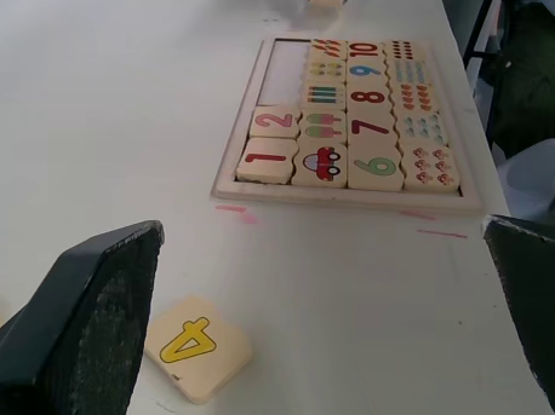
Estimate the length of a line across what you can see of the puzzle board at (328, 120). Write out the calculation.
Real span: about 12.9 cm
Edges: (238, 116), (456, 127)
Apparent span = sqrt((456 - 238)^2 + (127 - 116)^2) = 218 px
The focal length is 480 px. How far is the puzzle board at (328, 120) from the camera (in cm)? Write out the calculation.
Distance = focal length * real span / apparent span = 480 * 12.9 / 218 = 28.4 cm
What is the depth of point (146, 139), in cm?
28.0
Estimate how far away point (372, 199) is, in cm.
22.9
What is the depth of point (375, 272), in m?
0.199
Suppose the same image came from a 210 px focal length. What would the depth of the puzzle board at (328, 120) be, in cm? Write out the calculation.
Distance = focal length * real span / apparent span = 210 * 12.9 / 218 = 12.4 cm
